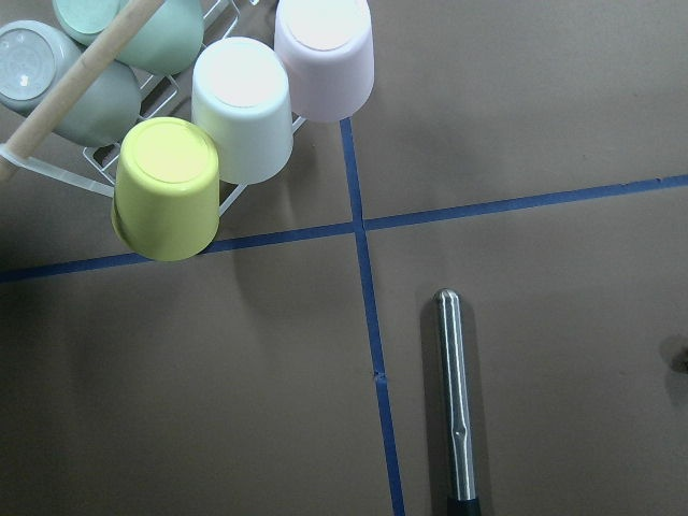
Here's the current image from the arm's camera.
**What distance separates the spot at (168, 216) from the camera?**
0.312 m

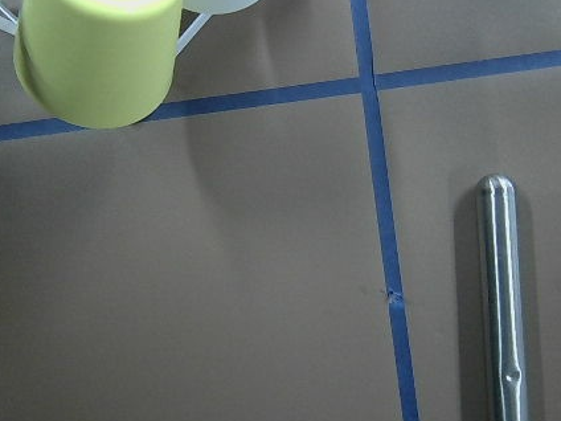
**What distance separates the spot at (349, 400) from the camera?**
0.387 m

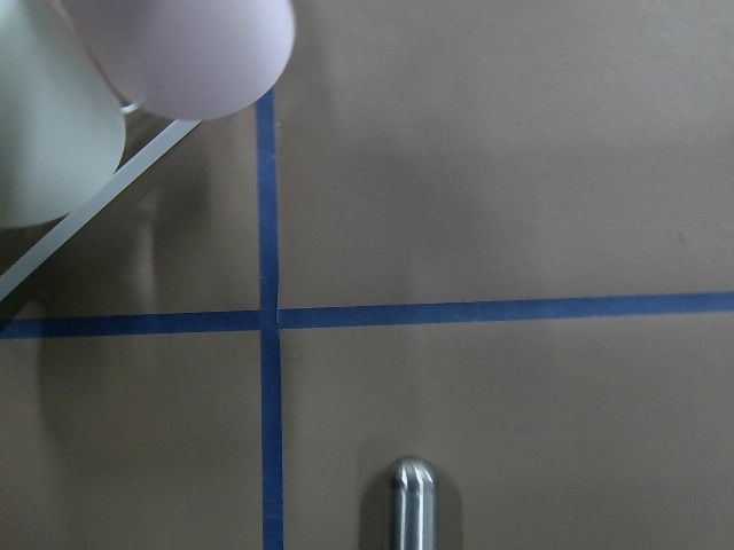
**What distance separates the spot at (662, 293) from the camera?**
0.260 m

